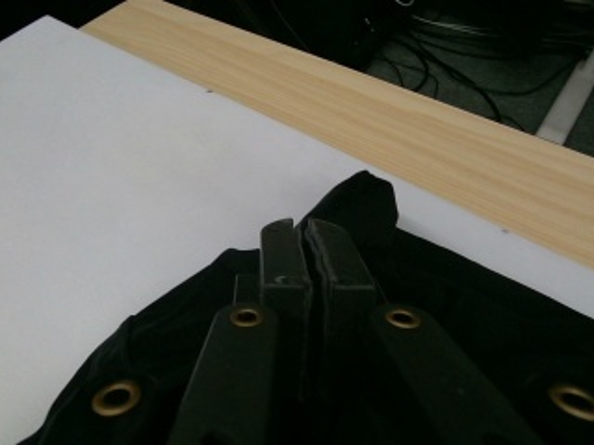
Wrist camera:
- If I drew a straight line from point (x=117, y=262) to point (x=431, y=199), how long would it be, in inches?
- 6.6 in
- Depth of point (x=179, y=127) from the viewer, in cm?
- 25.6 cm
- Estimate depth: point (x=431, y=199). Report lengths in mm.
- 219 mm
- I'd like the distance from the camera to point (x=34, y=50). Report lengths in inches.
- 12.3 in
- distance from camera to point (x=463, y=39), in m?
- 1.443 m
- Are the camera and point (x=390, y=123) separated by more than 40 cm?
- nope
